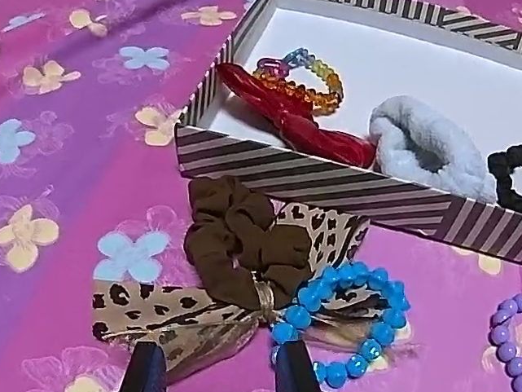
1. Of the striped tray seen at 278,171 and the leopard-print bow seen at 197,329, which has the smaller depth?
Looks like the leopard-print bow.
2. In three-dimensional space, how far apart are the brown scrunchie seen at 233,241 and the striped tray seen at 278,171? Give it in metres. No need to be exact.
Just about 0.05 metres.
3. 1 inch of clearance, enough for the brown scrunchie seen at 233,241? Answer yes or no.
no
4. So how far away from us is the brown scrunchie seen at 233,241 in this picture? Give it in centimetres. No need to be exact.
About 23 centimetres from the camera.
